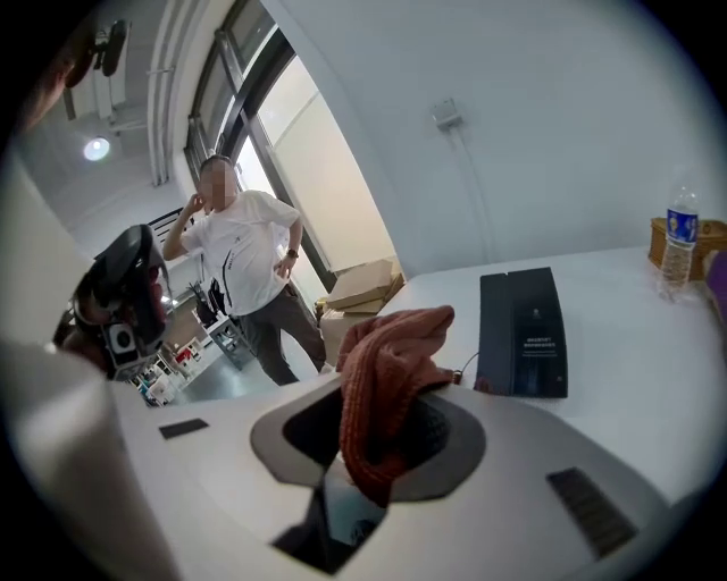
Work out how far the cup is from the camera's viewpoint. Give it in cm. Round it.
Not visible.
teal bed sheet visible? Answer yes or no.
No.
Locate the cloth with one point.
column 384, row 376
